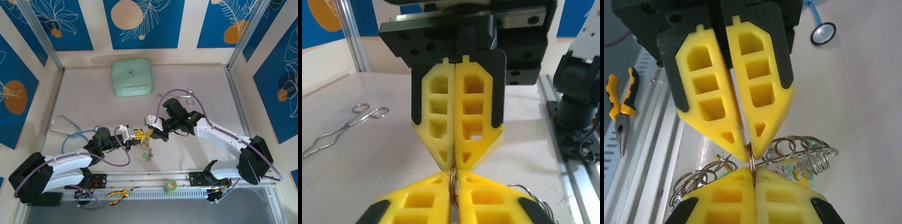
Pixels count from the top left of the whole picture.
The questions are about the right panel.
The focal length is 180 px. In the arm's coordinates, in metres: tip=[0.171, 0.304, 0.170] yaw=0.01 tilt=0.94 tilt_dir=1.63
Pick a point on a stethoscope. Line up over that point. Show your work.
Stethoscope: at (823, 33)
Where the gripper would land: (761, 193)
Gap right in the picture ~ 0.115 m
Gap up in the picture ~ 0.264 m
Picture right, in the arm's axes = (cos(yaw), sin(yaw)) = (cos(0.01), sin(0.01)) = (1.000, 0.010)
Picture up, in the arm's axes = (-sin(yaw), cos(yaw)) = (-0.010, 1.000)
Move = gap right * picture right + gap up * picture up = 0.115 * (1.000, 0.010) + 0.264 * (-0.010, 1.000) = (0.112, 0.265) m
Goal = tip + move = (0.171, 0.304) + (0.112, 0.265) = (0.283, 0.569) m
Distance to move = sqrt(0.112**2 + 0.265**2) = 0.288 m
Lined up before the move (within 0.02 m)? 0.288 >= 0.02, so no
